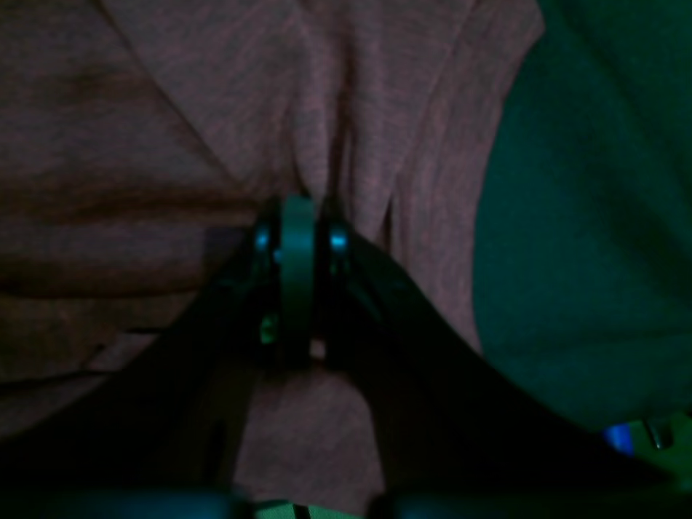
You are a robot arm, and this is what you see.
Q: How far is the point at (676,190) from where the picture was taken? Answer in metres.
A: 0.170 m.
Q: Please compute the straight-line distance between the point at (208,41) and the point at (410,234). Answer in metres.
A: 0.082 m.
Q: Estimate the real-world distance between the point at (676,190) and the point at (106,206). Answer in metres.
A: 0.208 m.
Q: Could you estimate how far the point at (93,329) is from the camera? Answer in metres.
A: 0.111 m.
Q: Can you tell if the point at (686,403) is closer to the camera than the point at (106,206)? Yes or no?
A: No.
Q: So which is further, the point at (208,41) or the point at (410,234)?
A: The point at (410,234).
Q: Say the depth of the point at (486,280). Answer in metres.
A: 0.153 m.
